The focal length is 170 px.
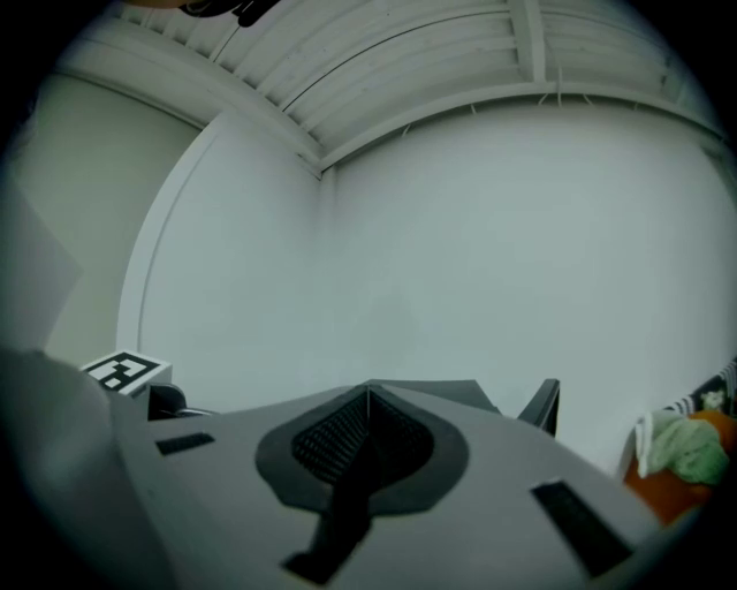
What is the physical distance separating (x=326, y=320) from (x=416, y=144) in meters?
1.437

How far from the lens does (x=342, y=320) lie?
3.392 ft

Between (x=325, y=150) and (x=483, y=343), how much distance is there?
1.901m

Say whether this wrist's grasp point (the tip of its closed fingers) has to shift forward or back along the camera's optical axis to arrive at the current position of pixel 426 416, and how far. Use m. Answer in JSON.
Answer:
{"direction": "back", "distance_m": 0.038}

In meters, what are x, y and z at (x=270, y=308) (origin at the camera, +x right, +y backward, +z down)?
(-0.574, -0.906, 0.065)

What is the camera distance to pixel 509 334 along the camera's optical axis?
621 mm

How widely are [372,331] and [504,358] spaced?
65.2cm

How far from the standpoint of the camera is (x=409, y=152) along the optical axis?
104.9 centimetres

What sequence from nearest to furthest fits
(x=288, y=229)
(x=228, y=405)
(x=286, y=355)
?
(x=228, y=405) < (x=286, y=355) < (x=288, y=229)

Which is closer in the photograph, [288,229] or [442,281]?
[442,281]

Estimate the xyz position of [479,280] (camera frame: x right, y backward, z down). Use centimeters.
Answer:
(49.8, -72.2, -7.5)

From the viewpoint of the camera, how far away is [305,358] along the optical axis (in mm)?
1045

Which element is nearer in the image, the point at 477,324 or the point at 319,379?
the point at 477,324

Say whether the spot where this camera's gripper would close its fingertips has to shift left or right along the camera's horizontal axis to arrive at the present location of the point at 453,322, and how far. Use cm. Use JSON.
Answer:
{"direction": "right", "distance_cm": 38.4}

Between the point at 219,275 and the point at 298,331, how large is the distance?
55.6 cm

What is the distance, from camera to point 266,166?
94.7 centimetres

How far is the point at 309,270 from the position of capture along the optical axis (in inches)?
47.08

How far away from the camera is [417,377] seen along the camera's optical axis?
0.777m

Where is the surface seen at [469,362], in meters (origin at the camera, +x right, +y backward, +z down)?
(0.434, -0.684, 0.290)

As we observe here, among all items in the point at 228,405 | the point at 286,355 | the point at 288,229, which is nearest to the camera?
the point at 228,405

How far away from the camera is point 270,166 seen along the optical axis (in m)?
0.969

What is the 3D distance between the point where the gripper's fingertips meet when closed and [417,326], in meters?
0.761

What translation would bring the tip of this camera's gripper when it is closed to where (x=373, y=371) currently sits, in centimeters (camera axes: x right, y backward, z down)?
(2.1, -77.9, 34.6)

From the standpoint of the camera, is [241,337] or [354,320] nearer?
[241,337]

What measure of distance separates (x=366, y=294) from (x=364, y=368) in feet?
1.353

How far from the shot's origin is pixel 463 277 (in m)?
0.760

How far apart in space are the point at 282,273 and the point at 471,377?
1.164 meters
